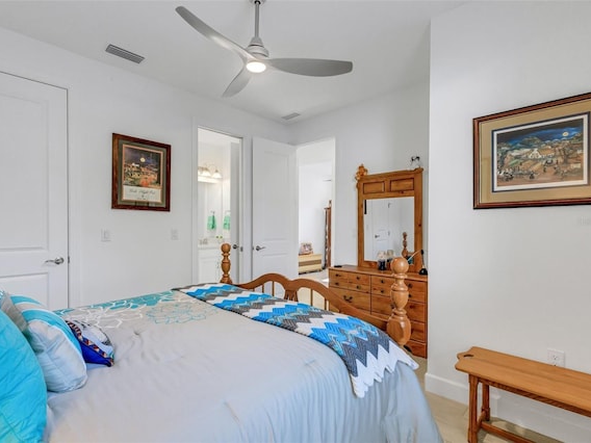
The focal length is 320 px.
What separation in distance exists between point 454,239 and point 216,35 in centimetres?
196

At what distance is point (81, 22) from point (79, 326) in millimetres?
2196

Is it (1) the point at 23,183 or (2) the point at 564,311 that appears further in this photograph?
(1) the point at 23,183

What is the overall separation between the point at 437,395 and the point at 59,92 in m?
3.73

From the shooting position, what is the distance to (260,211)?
158 inches

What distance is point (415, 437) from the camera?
1.45 meters

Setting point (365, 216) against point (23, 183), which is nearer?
point (23, 183)

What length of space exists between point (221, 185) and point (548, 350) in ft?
16.2

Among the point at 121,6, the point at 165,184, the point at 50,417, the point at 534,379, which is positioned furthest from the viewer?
the point at 165,184

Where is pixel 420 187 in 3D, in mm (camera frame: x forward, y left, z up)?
(3313, -1268, 344)

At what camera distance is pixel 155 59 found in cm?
275

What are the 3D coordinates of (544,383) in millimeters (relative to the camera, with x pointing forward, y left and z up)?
(1670, -1250, -814)

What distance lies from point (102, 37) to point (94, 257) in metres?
1.78

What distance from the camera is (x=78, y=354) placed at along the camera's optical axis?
3.23 feet

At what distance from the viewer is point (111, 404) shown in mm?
877

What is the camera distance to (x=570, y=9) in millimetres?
1844

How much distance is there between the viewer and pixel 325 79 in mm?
3163

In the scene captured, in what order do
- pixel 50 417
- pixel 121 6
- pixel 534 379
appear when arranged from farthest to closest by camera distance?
pixel 121 6
pixel 534 379
pixel 50 417

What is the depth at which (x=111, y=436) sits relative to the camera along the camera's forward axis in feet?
2.48

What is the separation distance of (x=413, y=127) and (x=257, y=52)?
209cm

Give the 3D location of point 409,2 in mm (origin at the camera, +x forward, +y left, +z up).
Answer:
(2121, -738, 1428)

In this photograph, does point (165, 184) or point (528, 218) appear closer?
point (528, 218)

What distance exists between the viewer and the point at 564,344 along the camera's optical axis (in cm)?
185
